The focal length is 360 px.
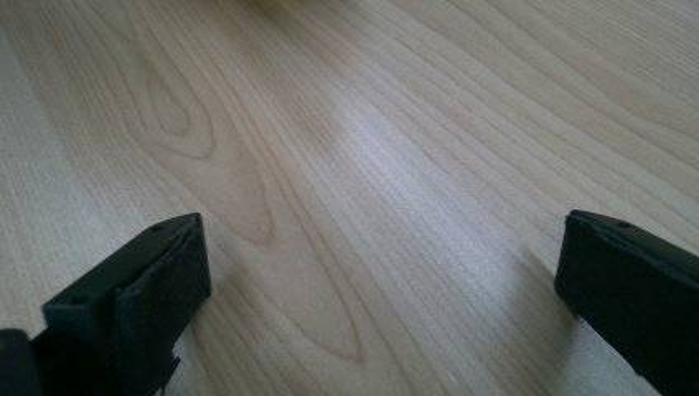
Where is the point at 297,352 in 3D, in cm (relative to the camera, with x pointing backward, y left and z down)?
(-8.8, 1.2, 3.8)

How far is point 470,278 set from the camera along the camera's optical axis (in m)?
0.097

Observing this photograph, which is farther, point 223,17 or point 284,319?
point 223,17

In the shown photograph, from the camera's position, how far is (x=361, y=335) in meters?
0.090

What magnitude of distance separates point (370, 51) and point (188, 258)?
10.1 cm

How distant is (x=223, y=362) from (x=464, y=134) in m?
0.097

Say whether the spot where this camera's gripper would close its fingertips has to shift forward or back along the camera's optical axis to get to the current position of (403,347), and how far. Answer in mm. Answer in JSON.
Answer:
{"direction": "back", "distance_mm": 24}

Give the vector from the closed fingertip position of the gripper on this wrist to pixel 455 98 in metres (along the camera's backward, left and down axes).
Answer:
(-0.013, -0.029, -0.044)

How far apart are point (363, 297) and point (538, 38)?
4.81 inches

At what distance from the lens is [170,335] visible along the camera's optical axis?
68 mm

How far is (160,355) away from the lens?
64 mm

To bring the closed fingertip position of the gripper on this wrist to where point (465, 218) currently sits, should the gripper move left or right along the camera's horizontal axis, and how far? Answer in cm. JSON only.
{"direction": "right", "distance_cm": 2.5}

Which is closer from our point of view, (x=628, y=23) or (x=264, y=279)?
(x=264, y=279)

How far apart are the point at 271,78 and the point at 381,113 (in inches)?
1.68

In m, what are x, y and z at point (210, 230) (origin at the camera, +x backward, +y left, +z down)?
(-0.103, 0.040, 0.009)

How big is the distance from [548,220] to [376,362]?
6.4 centimetres

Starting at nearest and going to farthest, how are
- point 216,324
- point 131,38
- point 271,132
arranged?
point 216,324
point 271,132
point 131,38

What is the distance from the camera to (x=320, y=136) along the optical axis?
0.118m

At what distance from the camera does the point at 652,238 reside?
6.8 centimetres

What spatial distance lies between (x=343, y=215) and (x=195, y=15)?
0.356 feet

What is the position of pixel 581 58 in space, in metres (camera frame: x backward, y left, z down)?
(-0.134, -0.088, -0.053)

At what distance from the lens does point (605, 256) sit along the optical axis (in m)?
0.071

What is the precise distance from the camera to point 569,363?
0.285ft

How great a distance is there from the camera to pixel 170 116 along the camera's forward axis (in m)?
0.122

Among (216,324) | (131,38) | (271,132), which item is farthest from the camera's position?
(131,38)

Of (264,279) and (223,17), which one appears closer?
(264,279)

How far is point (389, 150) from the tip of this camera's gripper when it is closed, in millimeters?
24
